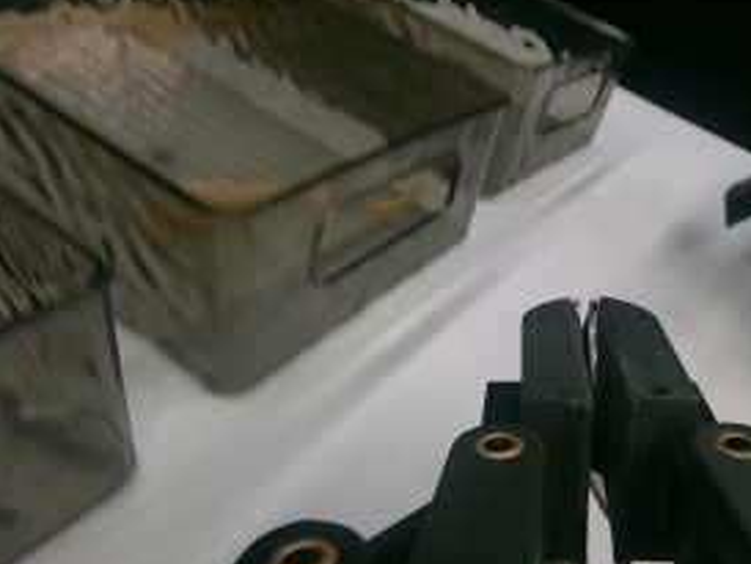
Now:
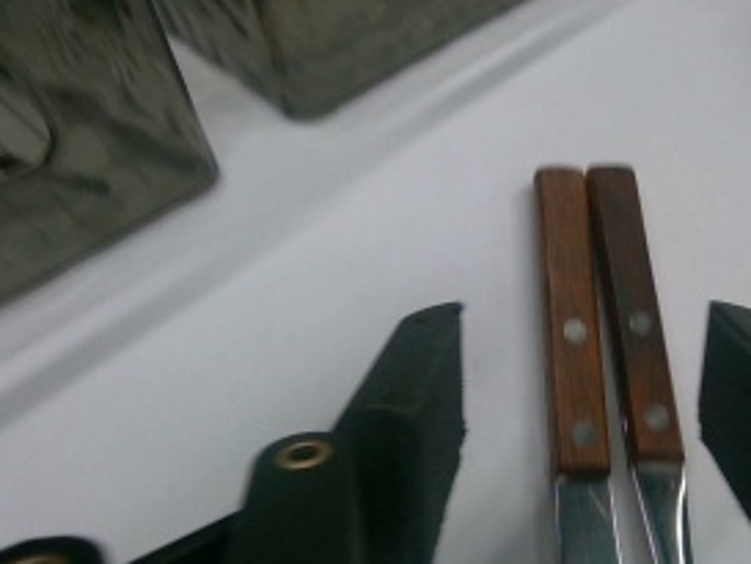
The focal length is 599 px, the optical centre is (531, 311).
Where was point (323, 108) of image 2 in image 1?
[249, 381]
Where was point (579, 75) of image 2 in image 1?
[491, 339]
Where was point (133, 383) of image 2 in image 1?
out of view
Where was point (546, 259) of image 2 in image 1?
hidden
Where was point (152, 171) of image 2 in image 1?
[68, 486]
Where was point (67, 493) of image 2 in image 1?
out of view
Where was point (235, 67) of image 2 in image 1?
[154, 334]
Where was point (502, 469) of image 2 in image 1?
out of view
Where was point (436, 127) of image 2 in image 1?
[363, 400]
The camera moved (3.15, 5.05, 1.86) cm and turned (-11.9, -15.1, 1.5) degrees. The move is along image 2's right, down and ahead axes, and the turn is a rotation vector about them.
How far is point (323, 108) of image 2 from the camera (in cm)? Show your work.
Same point in image 1: (249, 381)
Lens distortion: small
Without the rotation = (249, 381) rotated by (11.9, 15.1, -1.5) degrees = (425, 260)
Disparity in y = 260 − 108 = 152 px
Pixels from centre = 260 − 311 = -51 px
Depth = (focal length × move down − pixels from centre × move ahead) ÷ disparity = (599 × 5.05 − (-51) × 1.86) ÷ 152 = (3024.95 − (-94.86)) ÷ 152 = 3119.81 ÷ 152 = 20.5 cm
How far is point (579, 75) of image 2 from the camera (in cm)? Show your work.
Same point in image 1: (491, 339)
Lens distortion: small
Without the rotation = (491, 339) rotated by (11.9, 15.1, -1.5) degrees = (651, 211)
Disparity in y = 211 − 75 = 136 px
Pixels from centre = 211 − 311 = -100 px
Depth = (focal length × move down − pixels from centre × move ahead) ÷ disparity = (599 × 5.05 − (-100) × 1.86) ÷ 136 = (3024.95 − (-186)) ÷ 136 = 3210.95 ÷ 136 = 23.6 cm
